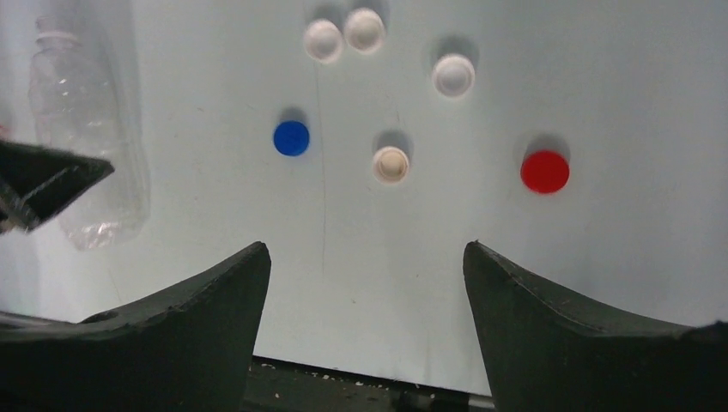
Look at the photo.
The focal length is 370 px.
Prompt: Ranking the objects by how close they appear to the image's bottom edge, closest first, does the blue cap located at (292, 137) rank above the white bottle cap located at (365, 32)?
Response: yes

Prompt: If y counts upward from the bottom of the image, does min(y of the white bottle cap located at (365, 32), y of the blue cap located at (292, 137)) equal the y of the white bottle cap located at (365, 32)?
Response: no

